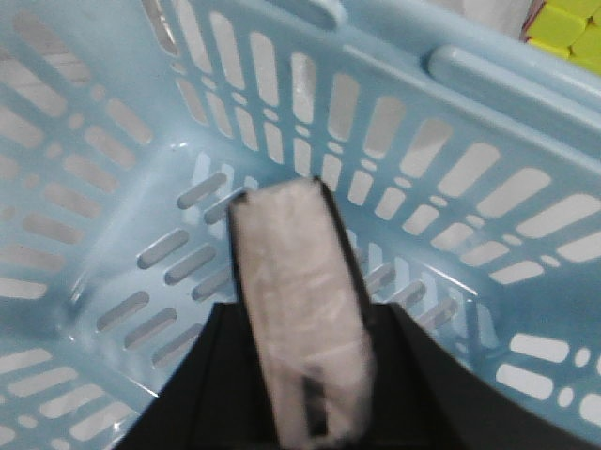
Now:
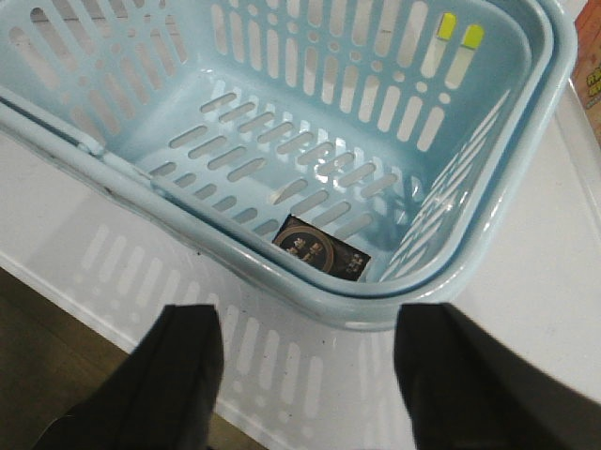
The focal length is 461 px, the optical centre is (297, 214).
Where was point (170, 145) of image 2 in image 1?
[138, 265]
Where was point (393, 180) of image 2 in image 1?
[452, 311]
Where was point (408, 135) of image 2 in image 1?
[477, 264]
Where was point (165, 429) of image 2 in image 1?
on the gripper
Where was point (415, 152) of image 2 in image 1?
[486, 279]
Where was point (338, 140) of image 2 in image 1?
[372, 246]
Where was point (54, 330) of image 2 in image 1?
hidden
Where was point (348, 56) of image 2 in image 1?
[393, 179]
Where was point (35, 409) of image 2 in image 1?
hidden
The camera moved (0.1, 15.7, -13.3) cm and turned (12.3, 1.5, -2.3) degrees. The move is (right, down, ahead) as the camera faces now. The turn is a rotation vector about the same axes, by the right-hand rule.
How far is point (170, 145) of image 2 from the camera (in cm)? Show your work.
Match in image 1: (138, 265)
Lens distortion: small
With the camera's turn undone = (138, 265) rotated by (-12.3, -1.5, 2.3) degrees = (112, 363)
Shift in y = 363 - 145 = 218 px
Pixels from centre = 363 - 214 = 149 px
Depth = (focal length * move down - pixels from centre * move ahead) / shift = (461 * 15.7 - 149 * (-13.3)) / 218 = (7237.7 - (-1981.7)) / 218 = 9219.4 / 218 = 42.3 cm
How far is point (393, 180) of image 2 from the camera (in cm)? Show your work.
Match in image 1: (452, 311)
Lens distortion: small
With the camera's turn undone = (452, 311) rotated by (-12.3, -1.5, 2.3) degrees = (443, 426)
Shift in y = 426 - 180 = 246 px
Pixels from centre = 426 - 214 = 212 px
Depth = (focal length * move down - pixels from centre * move ahead) / shift = (461 * 15.7 - 212 * (-13.3)) / 246 = (7237.7 - (-2819.6)) / 246 = 10057.3 / 246 = 40.9 cm
